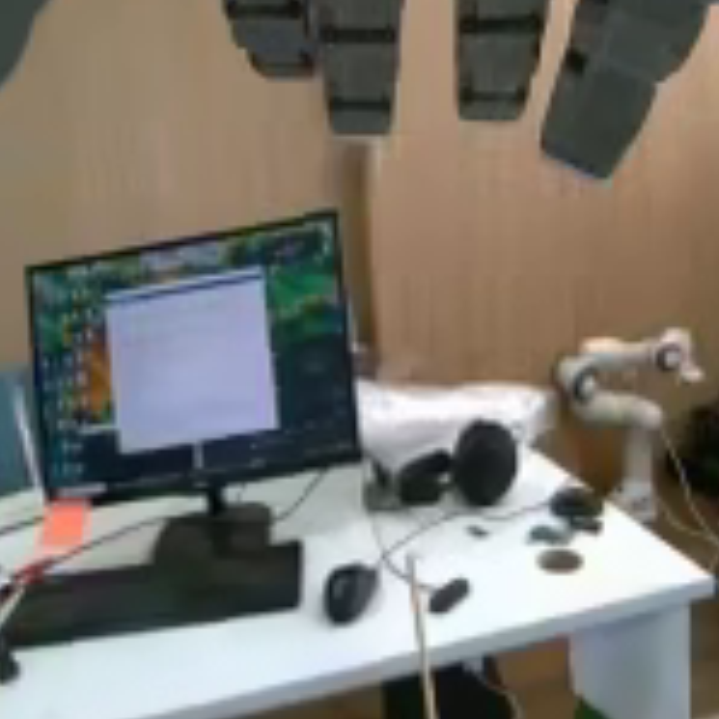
The image puts the surface at (427, 41) at a depth of 2.5 meters.
The camera is separated from the surface at (113, 31) by 2.5 meters.
Between the surface at (649, 291) and the surface at (185, 528), the one that lies farther from the camera is the surface at (649, 291).
